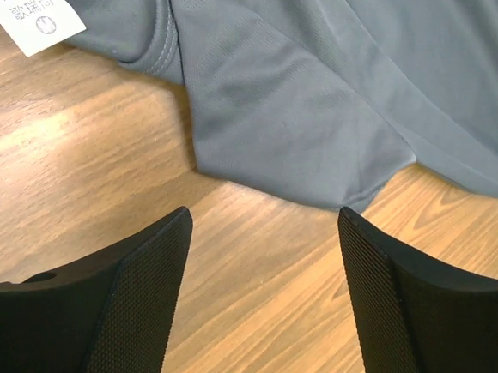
i need to know: does the grey cloth near (337, 74) go farther from the camera or closer to the camera when it's moved to the small white tag?
(A) farther
(B) closer
B
The grey cloth near (337, 74) is the target. Which way does the small white tag have to move in the image to reach it, right or left?
(A) right
(B) left
A
